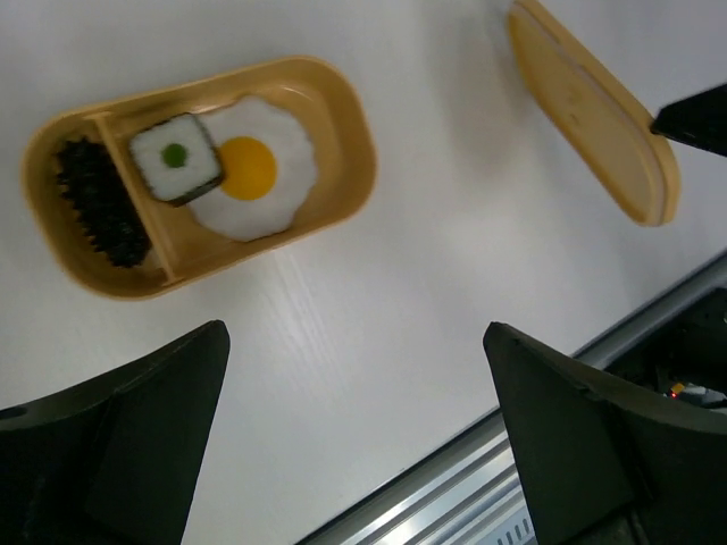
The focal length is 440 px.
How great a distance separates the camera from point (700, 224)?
1.616 ft

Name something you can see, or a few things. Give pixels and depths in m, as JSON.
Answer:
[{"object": "rice roll", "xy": [173, 157], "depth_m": 0.244}, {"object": "yellow-orange lunch box", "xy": [341, 108], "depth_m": 0.289}, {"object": "fried egg", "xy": [256, 170], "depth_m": 0.280}]

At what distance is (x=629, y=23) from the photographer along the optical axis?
412 mm

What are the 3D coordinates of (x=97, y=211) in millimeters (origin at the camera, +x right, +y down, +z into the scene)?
(-145, -35, 236)

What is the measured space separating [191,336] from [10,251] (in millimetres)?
194

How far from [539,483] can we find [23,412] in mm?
110

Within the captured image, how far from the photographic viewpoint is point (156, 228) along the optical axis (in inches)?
9.93

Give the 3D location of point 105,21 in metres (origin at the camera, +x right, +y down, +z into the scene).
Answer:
(-0.149, -0.146, 0.250)

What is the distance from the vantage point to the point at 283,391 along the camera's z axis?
1.046 ft

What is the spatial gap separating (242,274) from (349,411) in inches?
5.30

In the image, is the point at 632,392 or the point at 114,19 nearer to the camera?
the point at 632,392

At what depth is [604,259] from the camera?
436mm

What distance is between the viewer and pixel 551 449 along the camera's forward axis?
0.101m

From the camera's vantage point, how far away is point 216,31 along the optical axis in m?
0.273

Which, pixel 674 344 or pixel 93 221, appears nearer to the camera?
pixel 93 221

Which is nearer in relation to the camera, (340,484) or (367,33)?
(367,33)

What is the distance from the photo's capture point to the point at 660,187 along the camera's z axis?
0.757 ft

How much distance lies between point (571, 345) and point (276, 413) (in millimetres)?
291
